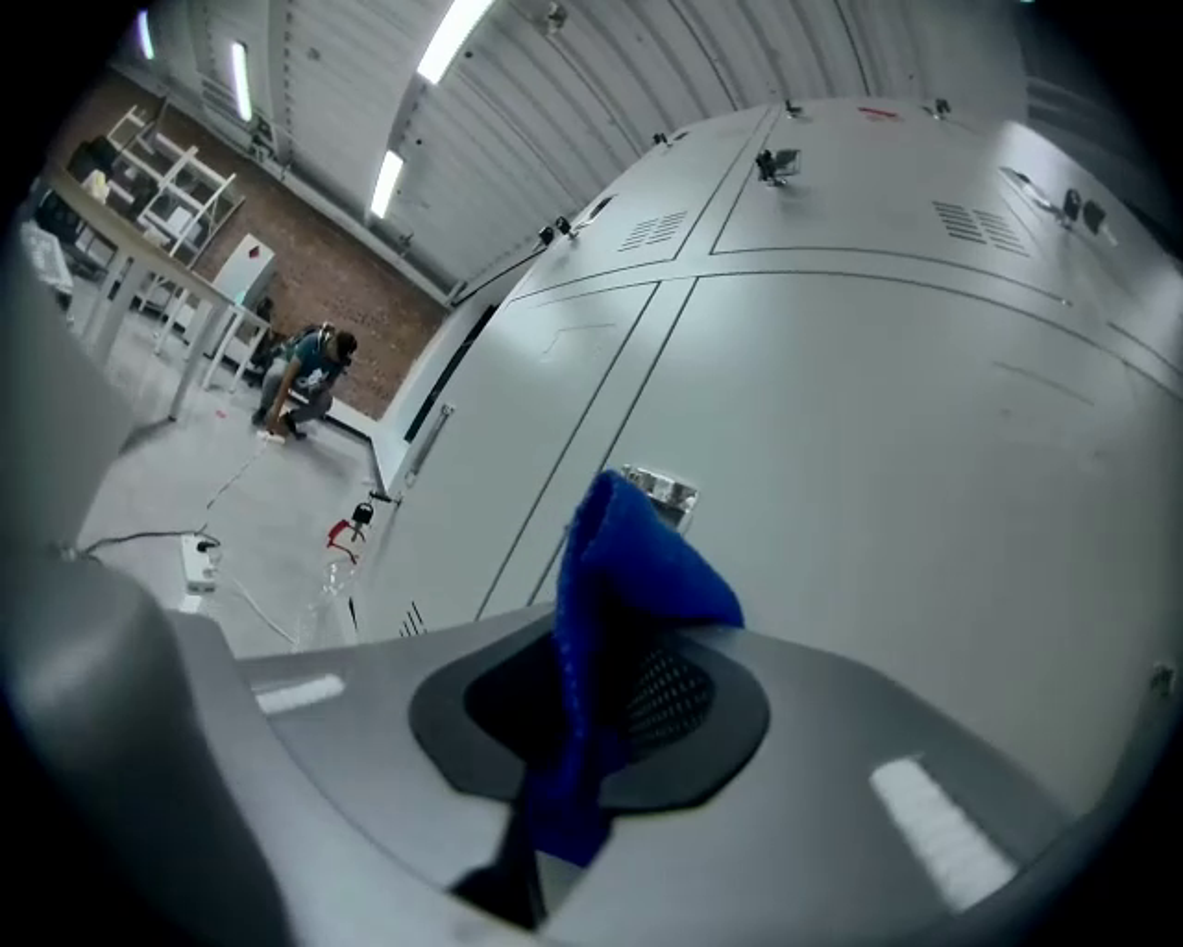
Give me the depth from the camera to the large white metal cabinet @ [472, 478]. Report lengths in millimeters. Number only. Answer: 216
